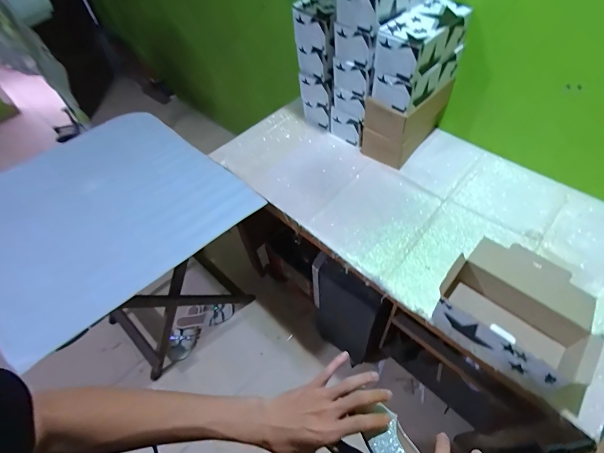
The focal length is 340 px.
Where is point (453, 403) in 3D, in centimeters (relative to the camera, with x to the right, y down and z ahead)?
(53.4, 62.3, 115.1)

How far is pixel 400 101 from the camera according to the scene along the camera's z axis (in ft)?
2.965

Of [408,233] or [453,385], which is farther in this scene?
[453,385]

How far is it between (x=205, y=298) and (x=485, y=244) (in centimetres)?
101.7

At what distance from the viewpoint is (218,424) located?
1.325ft

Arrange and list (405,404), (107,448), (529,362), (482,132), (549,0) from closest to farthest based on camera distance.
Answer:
(107,448) → (529,362) → (549,0) → (482,132) → (405,404)

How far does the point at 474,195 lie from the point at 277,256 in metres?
0.956

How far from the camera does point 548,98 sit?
908 mm

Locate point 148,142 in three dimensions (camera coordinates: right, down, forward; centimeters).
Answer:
(-52.8, -29.3, 122.0)

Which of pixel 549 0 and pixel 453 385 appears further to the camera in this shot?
pixel 453 385

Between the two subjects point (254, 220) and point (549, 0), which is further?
point (254, 220)

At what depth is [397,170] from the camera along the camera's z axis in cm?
106.9

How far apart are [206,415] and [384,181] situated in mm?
847

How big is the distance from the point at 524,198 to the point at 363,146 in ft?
1.704

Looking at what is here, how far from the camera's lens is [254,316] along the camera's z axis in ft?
5.312

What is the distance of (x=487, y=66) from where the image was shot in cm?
93.5

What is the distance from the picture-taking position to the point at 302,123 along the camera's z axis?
1.297 metres

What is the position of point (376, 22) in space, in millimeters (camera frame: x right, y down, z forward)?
(184, -498, 814)

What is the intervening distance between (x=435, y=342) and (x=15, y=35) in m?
2.171

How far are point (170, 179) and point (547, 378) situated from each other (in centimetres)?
108.1

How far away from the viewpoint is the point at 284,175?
1.186 metres

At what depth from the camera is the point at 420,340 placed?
105.8cm

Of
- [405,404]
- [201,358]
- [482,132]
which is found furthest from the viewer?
[201,358]
